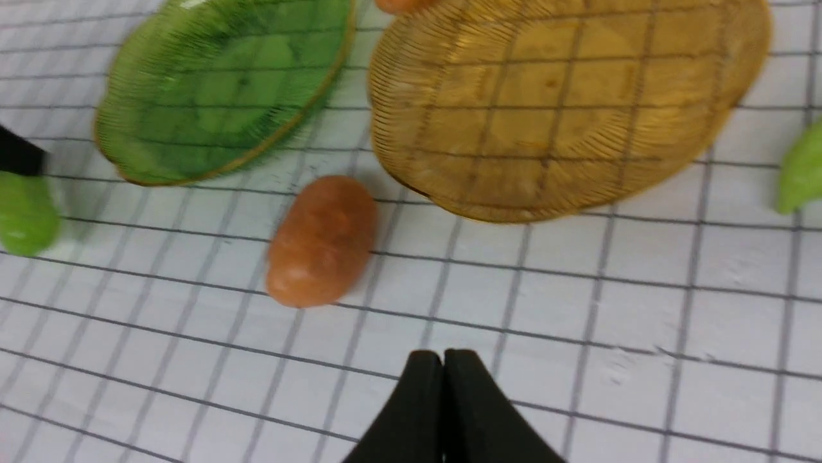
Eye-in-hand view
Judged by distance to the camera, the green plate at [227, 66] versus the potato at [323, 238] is farther.
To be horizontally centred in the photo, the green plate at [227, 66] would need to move right.
